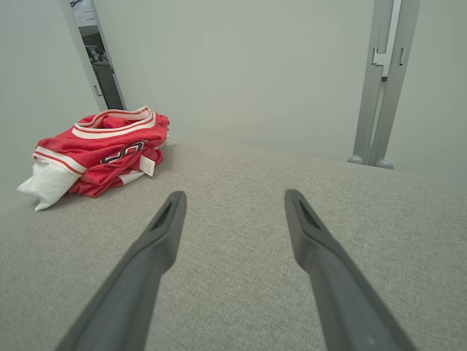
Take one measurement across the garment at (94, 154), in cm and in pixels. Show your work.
Physical size ≈ 26.4 cm
Opposite edges: (20, 185), (167, 125)
Size in the image = √((167 - 20)² + (185 - 125)²) = 159 px
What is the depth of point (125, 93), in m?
1.070
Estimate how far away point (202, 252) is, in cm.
25.3
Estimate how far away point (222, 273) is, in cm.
22.9
